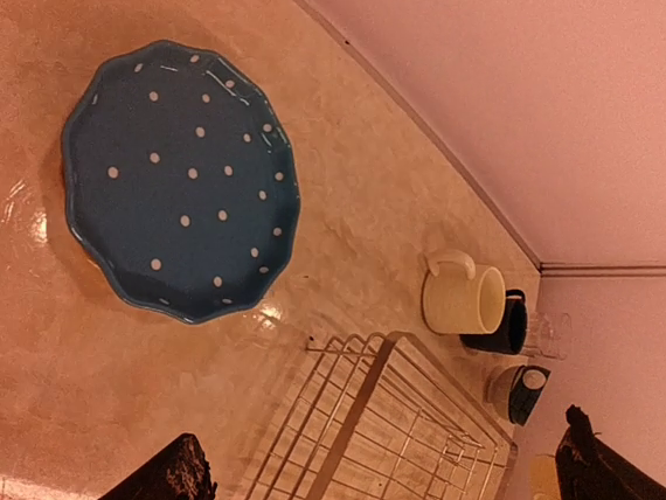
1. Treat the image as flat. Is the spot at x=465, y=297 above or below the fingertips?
above
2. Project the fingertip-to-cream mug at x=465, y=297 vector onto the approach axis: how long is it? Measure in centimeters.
37.7 cm
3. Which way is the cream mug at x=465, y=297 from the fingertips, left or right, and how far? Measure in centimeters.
11.6 cm right
